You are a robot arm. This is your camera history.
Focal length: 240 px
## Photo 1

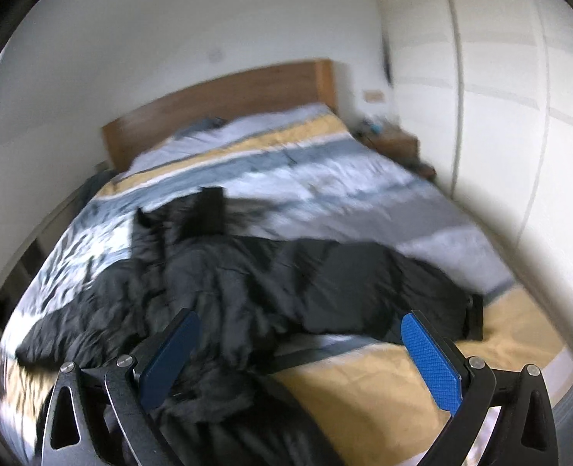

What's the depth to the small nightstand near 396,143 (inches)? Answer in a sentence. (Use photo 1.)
The estimated depth of the small nightstand near 396,143 from the camera is 55.9 inches.

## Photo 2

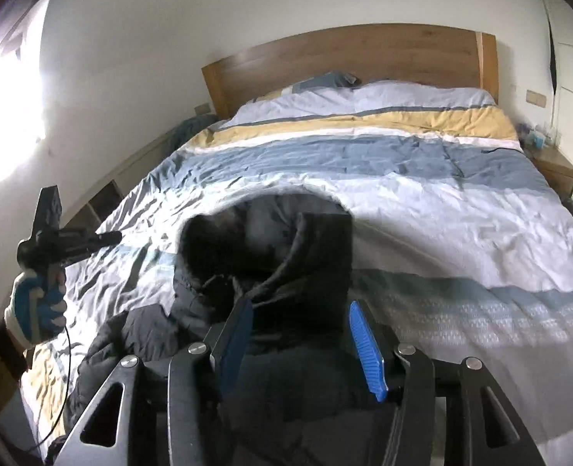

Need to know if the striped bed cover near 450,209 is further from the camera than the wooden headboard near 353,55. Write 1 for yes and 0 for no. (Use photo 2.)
0

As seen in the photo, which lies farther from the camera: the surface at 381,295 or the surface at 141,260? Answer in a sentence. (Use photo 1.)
Between the surface at 141,260 and the surface at 381,295, the one that lies farther from the camera is the surface at 141,260.

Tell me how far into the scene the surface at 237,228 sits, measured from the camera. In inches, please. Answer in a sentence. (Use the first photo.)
The camera is separated from the surface at 237,228 by 23.6 inches.

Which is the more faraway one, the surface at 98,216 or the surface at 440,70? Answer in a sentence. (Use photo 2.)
Between the surface at 98,216 and the surface at 440,70, the greater distance from the camera belongs to the surface at 98,216.

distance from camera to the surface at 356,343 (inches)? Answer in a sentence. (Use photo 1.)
The surface at 356,343 has a depth from the camera of 11.7 inches.

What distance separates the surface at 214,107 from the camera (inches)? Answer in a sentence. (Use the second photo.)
The distance between the camera and the surface at 214,107 comes out to 60.7 inches.

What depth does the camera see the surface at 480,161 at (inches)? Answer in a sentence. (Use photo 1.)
The depth of the surface at 480,161 is 35.3 inches.

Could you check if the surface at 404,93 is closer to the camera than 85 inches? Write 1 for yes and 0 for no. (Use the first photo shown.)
1

